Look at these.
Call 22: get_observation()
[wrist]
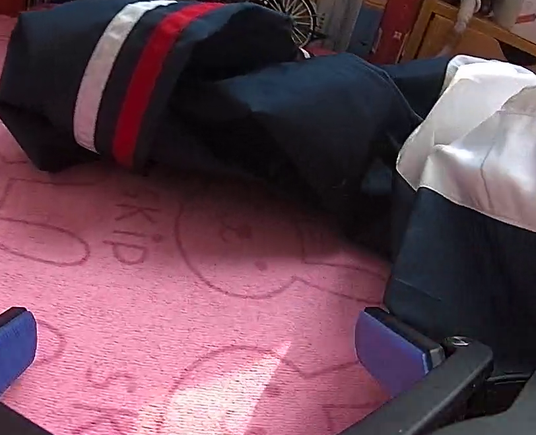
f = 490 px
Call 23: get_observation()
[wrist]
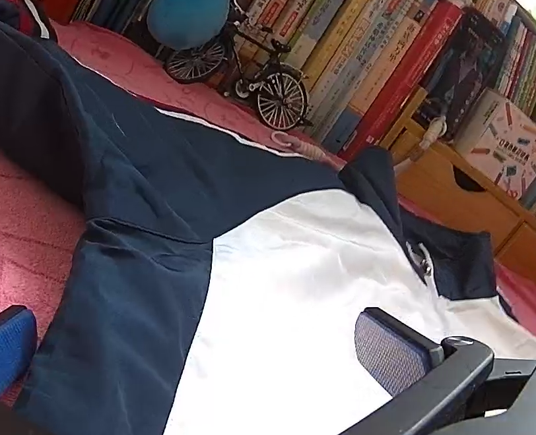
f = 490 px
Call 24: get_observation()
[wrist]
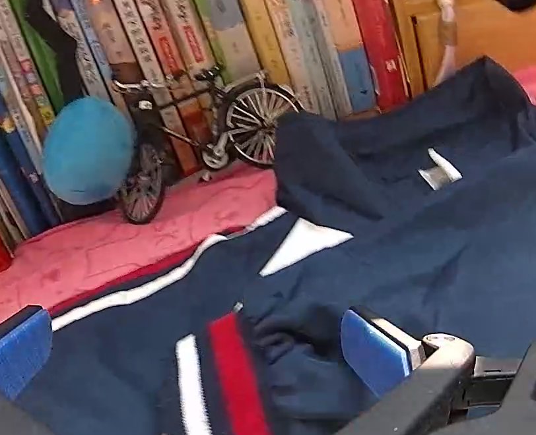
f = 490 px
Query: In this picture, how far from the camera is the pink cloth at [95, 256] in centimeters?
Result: 32.8 centimeters
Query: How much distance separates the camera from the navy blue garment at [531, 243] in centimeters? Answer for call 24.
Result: 20.4 centimeters
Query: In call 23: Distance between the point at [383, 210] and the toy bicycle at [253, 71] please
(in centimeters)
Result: 20.8 centimeters
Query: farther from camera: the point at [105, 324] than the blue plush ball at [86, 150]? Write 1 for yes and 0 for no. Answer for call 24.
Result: 0
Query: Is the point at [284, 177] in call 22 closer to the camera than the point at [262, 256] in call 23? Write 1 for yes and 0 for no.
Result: 1
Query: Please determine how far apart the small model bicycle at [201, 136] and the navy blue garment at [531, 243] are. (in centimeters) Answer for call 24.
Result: 25.8 centimeters
